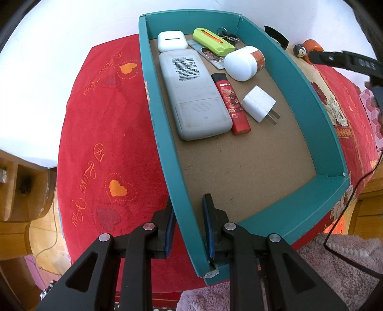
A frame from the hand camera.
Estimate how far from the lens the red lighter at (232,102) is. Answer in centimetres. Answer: around 13.7 centimetres
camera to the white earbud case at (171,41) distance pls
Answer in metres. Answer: around 0.153 metres
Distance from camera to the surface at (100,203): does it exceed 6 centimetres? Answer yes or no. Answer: yes
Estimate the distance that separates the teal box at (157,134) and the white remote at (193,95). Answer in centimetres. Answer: around 6.2 centimetres
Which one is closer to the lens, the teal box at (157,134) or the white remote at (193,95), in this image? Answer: the teal box
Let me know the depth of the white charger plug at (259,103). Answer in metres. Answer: around 0.134 metres
